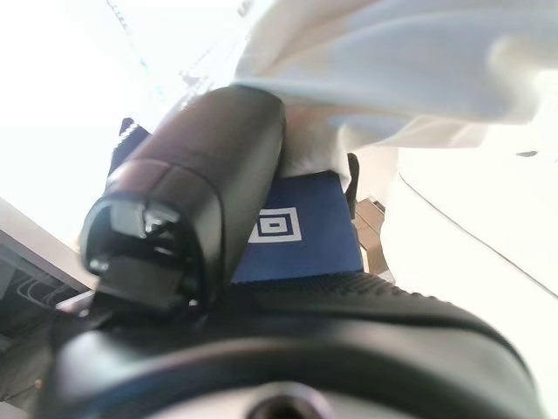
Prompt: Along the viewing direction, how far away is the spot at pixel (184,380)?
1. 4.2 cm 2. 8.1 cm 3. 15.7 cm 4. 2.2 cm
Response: 1

